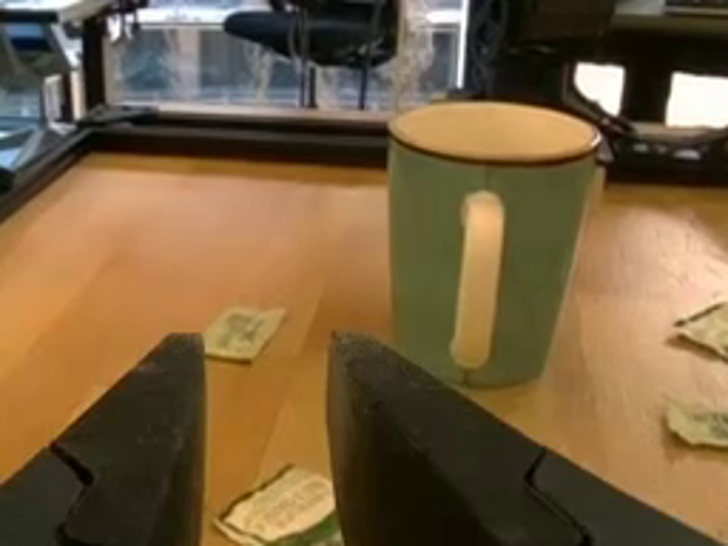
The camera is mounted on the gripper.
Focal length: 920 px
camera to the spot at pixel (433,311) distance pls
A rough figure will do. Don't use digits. Eighteen inches
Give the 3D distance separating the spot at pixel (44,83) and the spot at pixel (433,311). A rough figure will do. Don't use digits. Eighty-eight inches
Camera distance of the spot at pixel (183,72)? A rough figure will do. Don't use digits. One hundred twenty-two inches
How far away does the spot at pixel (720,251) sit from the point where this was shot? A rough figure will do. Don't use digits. Twenty-five inches
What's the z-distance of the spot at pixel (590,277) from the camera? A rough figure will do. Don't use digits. Twenty-three inches
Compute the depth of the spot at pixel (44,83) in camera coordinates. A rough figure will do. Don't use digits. Ninety-five inches
